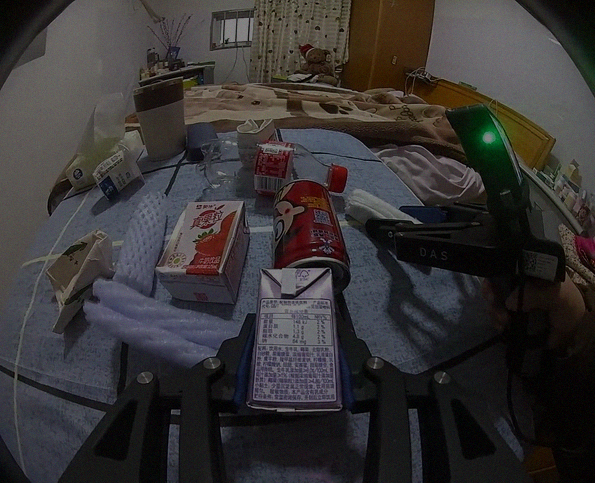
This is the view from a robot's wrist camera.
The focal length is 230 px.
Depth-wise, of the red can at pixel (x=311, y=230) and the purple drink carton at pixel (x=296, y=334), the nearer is the purple drink carton.
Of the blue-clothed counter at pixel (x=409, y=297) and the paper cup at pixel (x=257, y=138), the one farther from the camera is the paper cup.
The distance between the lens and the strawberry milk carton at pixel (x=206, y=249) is fourteen centimetres.
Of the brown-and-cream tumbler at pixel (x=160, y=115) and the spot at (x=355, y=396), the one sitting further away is the brown-and-cream tumbler at pixel (x=160, y=115).
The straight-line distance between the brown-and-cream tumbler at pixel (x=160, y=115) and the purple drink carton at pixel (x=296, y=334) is thirty-six centimetres.
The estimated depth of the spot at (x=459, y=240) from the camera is eleven centimetres.
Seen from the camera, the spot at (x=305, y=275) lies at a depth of eleven centimetres.
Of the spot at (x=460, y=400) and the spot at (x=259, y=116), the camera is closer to the spot at (x=460, y=400).
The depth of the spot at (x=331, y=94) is one hundred five centimetres.
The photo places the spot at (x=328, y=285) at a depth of eleven centimetres.
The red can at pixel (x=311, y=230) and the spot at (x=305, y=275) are four centimetres apart.
